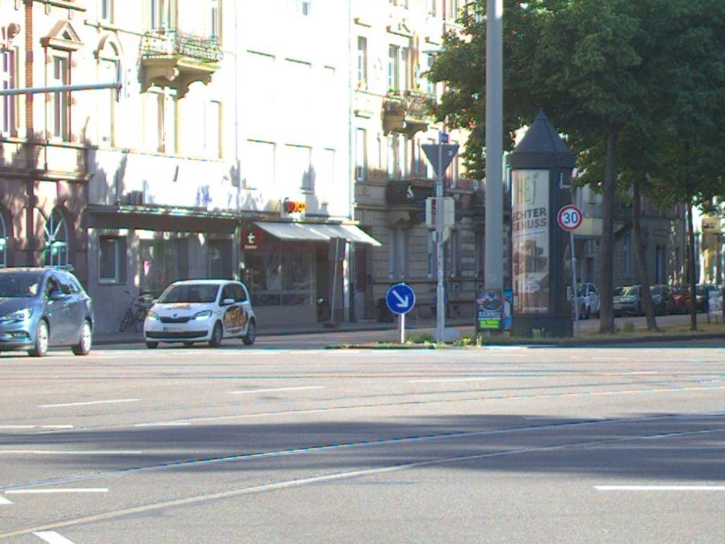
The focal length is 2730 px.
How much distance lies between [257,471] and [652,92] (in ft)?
168

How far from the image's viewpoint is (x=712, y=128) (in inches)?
2835

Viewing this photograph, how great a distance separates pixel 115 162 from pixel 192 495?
61354 millimetres

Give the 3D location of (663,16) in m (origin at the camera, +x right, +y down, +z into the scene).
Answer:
(7.31, -6.18, 66.16)

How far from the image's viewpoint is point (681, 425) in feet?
74.5

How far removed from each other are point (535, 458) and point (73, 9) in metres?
57.2

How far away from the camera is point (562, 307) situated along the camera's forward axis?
2552 inches

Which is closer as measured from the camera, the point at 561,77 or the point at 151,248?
the point at 561,77

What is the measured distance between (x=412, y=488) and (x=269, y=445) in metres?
3.74

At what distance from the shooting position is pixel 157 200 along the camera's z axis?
261 ft

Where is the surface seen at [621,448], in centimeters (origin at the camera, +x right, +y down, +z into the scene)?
(192, 130, 2017)

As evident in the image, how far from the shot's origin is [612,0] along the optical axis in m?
65.9

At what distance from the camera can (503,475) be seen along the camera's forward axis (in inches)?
695

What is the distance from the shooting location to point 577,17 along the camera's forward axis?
67.4 metres

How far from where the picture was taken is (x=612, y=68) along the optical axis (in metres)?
67.3

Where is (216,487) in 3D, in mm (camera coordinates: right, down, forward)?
(-897, 1319, 16875)

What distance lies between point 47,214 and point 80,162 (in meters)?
2.02

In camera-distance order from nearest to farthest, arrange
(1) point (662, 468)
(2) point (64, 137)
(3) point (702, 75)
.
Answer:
(1) point (662, 468) < (3) point (702, 75) < (2) point (64, 137)

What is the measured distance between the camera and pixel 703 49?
68551 mm

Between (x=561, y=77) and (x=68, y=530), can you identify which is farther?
(x=561, y=77)

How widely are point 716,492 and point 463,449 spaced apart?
3346 millimetres

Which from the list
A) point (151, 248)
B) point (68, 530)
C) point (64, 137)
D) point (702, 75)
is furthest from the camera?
point (151, 248)

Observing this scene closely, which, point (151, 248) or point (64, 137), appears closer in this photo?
point (64, 137)
